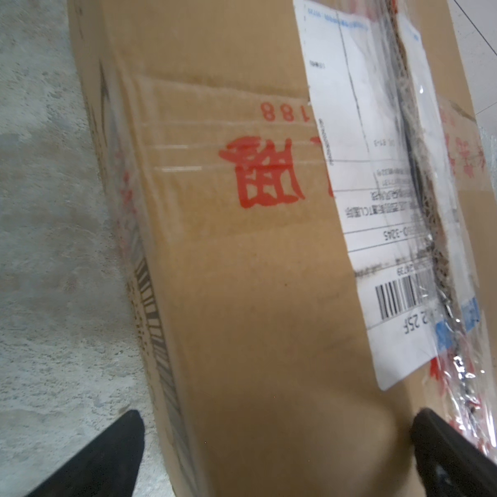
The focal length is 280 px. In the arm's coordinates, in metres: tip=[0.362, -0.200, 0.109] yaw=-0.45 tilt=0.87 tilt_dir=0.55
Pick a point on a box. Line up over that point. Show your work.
Box: at (278, 418)
Spot straight below the gripper: (274, 426)
Error right in the image ≈ -0.013 m
Error up in the image ≈ 0.008 m
Image right, in the arm's axes = (cos(yaw), sin(yaw)) = (cos(-0.45), sin(-0.45)) = (0.900, -0.435)
Image up, in the arm's axes = (-sin(yaw), cos(yaw)) = (0.435, 0.900)
Move = error right × image right + error up × image up = -0.013 × (0.900, -0.435) + 0.008 × (0.435, 0.900) = (-0.008, 0.013) m
Target = tip + move = (0.362, -0.200) + (-0.008, 0.013) = (0.354, -0.187) m
Length of the move = √((-0.008)² + 0.013²) = 0.015 m
Lined up to begin with (within 0.02 m)? 0.015 < 0.02, so yes
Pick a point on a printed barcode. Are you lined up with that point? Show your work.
Printed barcode: at (399, 294)
Spot straight below the gripper: (274, 426)
Error right in the image ≈ 0.035 m
Error up in the image ≈ 0.042 m
Image right, in the arm's axes = (cos(yaw), sin(yaw)) = (cos(-0.45), sin(-0.45)) = (0.900, -0.435)
Image up, in the arm's axes = (-sin(yaw), cos(yaw)) = (0.435, 0.900)
Move = error right × image right + error up × image up = 0.035 × (0.900, -0.435) + 0.042 × (0.435, 0.900) = (0.050, 0.023) m
Target = tip + move = (0.362, -0.200) + (0.050, 0.023) = (0.412, -0.177) m
Length of the move = √(0.050² + 0.023²) = 0.055 m
Lined up (within 0.02 m)? 0.055 ≥ 0.02, so no
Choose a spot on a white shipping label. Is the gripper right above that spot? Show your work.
White shipping label: at (349, 80)
Spot straight below the gripper: (274, 426)
Error right in the image ≈ 0.015 m
Error up in the image ≈ 0.115 m
Image right, in the arm's axes = (cos(yaw), sin(yaw)) = (cos(-0.45), sin(-0.45)) = (0.900, -0.435)
Image up, in the arm's axes = (-sin(yaw), cos(yaw)) = (0.435, 0.900)
Move = error right × image right + error up × image up = 0.015 × (0.900, -0.435) + 0.115 × (0.435, 0.900) = (0.064, 0.097) m
Target = tip + move = (0.362, -0.200) + (0.064, 0.097) = (0.426, -0.103) m
Length of the move = √(0.064² + 0.097²) = 0.116 m
Lined up (within 0.02 m)? 0.116 ≥ 0.02, so no
